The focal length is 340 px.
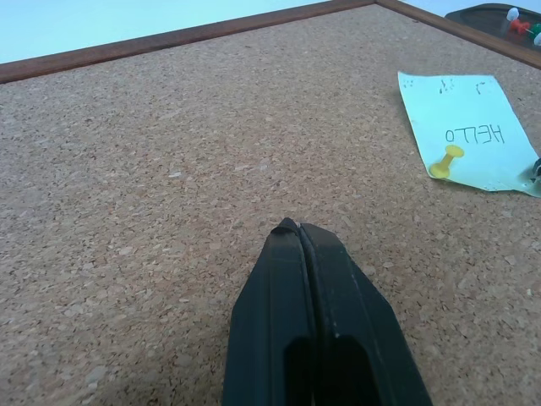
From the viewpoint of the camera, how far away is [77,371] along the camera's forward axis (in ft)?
0.27

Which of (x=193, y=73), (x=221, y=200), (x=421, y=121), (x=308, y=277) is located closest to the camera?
(x=308, y=277)

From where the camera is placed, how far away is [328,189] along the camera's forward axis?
127 millimetres

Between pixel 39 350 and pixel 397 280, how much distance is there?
0.10m

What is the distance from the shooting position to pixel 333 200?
0.12 m

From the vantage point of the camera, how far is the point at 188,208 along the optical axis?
117 mm

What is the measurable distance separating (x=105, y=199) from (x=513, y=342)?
0.13 meters

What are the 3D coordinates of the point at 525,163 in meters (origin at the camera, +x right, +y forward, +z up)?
(0.110, 0.144, 0.019)

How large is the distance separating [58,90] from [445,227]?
0.19m

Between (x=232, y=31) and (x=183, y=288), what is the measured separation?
0.631 feet

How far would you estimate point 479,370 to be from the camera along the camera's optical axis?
86 millimetres

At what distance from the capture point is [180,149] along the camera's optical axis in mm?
139

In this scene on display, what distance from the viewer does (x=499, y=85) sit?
0.17m

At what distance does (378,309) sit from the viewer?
0.07 m

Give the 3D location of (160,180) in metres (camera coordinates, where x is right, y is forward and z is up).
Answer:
(-0.042, 0.126, 0.010)

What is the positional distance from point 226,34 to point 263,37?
0.03 metres

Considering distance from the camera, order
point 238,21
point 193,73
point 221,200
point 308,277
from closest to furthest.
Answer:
point 308,277 < point 221,200 < point 193,73 < point 238,21

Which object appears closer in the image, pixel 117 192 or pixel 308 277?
pixel 308 277

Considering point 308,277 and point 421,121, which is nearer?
point 308,277

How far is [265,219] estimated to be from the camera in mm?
116

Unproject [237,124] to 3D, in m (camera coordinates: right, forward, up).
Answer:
(-0.015, 0.153, 0.037)

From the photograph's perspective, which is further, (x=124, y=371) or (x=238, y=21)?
(x=238, y=21)

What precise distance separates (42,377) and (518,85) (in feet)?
0.84
